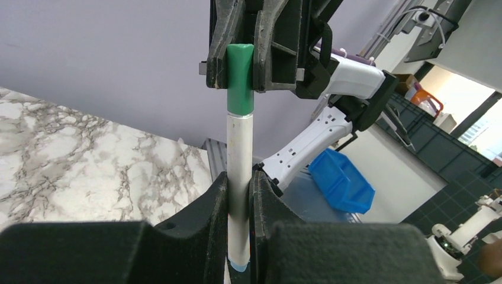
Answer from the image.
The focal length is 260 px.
<question>What is the length of the green cap at [240, 80] at its widest or tallest, whichever is longer? Measure in inches. Roughly is fine.</question>
<answer>around 1 in</answer>
<question>Is the green cap at [240, 80]'s width under 1 in?</question>
<answer>yes</answer>
<question>how far away is the white-barrelled pen at [240, 171] from the camera in this shot
Measure in inches. Roughly is fine.</question>
<answer>around 5 in</answer>
<question>How far would I have to move to get from the green cap at [240, 80] to the blue bin at [343, 180] in a straight line? Measure in inches. Roughly is fine.</question>
<answer>around 32 in</answer>
